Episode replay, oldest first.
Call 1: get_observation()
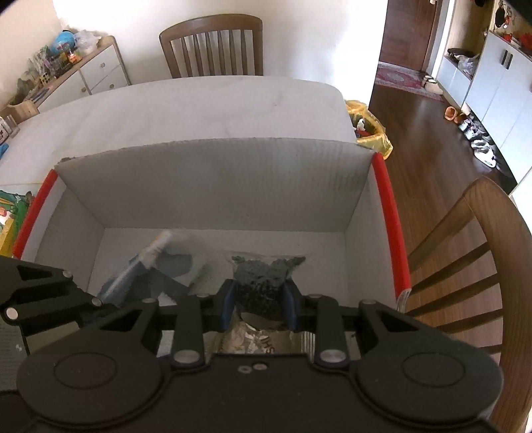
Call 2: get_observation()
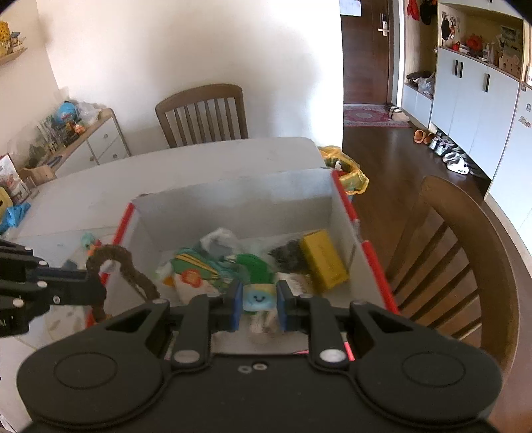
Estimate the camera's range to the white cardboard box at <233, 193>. About 32.4 centimeters
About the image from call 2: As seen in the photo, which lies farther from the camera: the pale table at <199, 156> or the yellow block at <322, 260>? The pale table
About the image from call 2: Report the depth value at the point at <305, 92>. About 113.2 centimeters
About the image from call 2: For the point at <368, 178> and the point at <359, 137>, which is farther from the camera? The point at <359, 137>
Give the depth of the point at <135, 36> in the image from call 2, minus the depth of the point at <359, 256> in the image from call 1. 67.6 centimeters
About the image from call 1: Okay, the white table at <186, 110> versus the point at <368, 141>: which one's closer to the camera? The white table at <186, 110>
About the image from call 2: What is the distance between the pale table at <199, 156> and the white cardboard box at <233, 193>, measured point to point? About 31.9 centimeters
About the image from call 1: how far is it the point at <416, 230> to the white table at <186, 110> About 116.8 centimeters
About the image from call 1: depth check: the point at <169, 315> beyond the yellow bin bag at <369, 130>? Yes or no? No
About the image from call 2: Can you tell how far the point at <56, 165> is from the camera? About 77.3 centimeters
